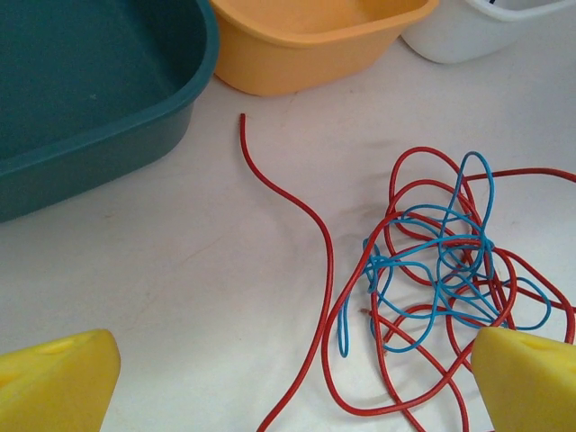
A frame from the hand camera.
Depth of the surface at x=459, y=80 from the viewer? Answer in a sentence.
It's roughly 29.7 centimetres from the lens.
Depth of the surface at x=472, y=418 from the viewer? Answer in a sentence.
It's roughly 20.5 centimetres from the lens.
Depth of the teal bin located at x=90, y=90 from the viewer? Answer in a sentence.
It's roughly 19.6 centimetres from the lens.
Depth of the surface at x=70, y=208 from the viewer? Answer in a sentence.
It's roughly 17.7 centimetres from the lens.
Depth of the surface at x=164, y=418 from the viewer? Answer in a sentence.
It's roughly 16.1 centimetres from the lens.
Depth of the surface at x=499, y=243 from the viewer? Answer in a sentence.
It's roughly 25.4 centimetres from the lens.
